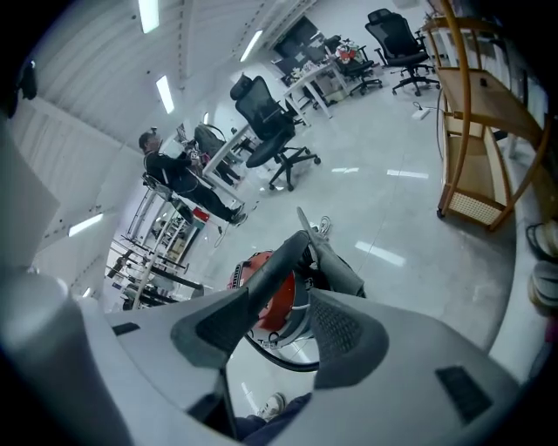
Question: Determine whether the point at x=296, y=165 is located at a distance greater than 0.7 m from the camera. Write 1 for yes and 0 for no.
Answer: 1

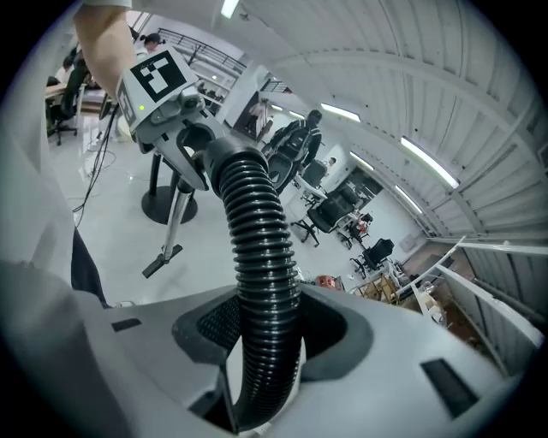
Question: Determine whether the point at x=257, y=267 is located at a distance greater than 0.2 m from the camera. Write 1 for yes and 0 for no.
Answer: 0

